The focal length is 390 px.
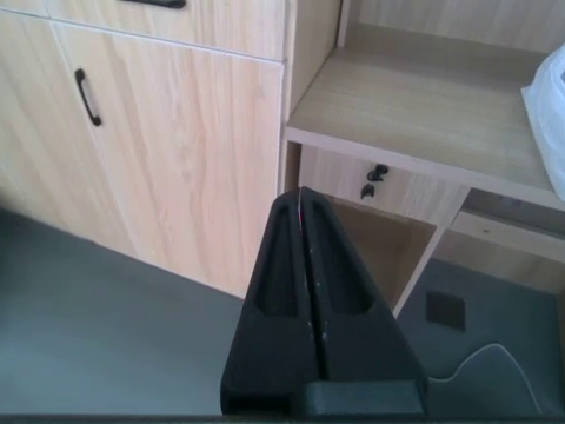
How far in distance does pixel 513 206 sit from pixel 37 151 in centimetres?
91.1

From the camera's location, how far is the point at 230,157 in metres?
0.648

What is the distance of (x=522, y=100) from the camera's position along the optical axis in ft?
2.118

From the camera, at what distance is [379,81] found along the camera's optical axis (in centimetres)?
66.3

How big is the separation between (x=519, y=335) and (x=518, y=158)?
0.633 m

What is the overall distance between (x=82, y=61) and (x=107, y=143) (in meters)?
0.158

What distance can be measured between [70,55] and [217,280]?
564 mm

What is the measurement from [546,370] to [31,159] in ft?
4.218

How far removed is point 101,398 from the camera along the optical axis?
823 mm

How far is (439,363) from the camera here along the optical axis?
0.934 m

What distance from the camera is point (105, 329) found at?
3.030 feet

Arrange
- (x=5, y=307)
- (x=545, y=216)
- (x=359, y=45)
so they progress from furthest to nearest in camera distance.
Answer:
(x=5, y=307) > (x=359, y=45) > (x=545, y=216)

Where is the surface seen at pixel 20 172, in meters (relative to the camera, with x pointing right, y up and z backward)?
(-0.630, 0.094, -0.895)

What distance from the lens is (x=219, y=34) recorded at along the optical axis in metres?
0.508

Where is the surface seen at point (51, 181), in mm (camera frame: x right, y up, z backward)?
(-542, 69, -876)

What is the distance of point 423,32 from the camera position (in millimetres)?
776

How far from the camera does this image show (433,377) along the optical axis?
0.919 m

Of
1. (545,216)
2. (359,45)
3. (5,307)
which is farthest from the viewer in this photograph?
(5,307)

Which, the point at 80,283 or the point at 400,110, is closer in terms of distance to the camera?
the point at 400,110

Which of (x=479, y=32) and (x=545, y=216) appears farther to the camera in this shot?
(x=479, y=32)

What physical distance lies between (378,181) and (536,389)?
69.7cm

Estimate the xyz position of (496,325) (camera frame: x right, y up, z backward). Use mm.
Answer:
(538, -289, -1003)
